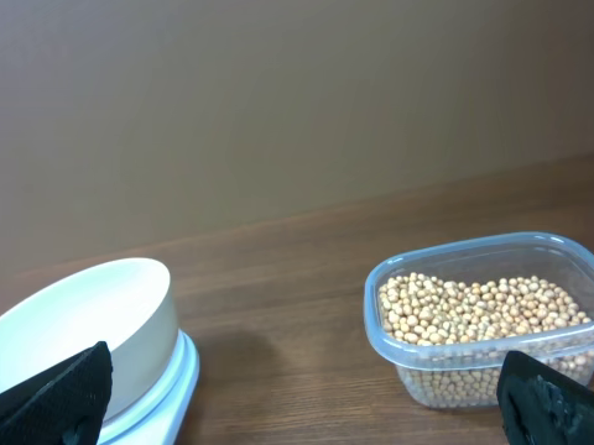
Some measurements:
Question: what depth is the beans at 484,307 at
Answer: The beans at 484,307 sits about 0.294 metres away.

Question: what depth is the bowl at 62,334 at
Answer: The bowl at 62,334 sits about 0.380 metres away.

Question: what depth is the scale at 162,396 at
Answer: The scale at 162,396 sits about 0.317 metres away.

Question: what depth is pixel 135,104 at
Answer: Pixel 135,104 sits about 0.583 metres away.

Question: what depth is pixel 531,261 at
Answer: Pixel 531,261 sits about 0.306 metres away.

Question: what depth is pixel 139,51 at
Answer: Pixel 139,51 sits about 0.550 metres away.

